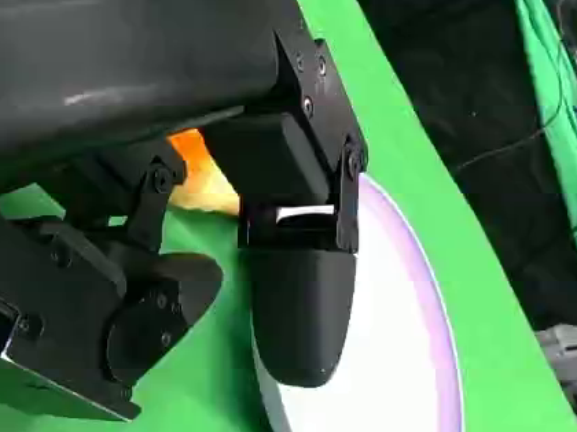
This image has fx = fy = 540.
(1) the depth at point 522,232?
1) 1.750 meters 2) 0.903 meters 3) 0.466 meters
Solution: 2) 0.903 meters
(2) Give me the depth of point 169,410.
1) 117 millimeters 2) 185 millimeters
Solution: 2) 185 millimeters
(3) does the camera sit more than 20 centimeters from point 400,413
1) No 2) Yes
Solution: 2) Yes
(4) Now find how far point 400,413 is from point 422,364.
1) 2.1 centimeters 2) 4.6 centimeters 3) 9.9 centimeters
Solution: 2) 4.6 centimeters
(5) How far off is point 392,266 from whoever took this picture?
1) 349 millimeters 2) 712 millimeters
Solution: 1) 349 millimeters
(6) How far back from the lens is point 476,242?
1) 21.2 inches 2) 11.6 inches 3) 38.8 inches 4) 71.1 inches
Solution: 1) 21.2 inches
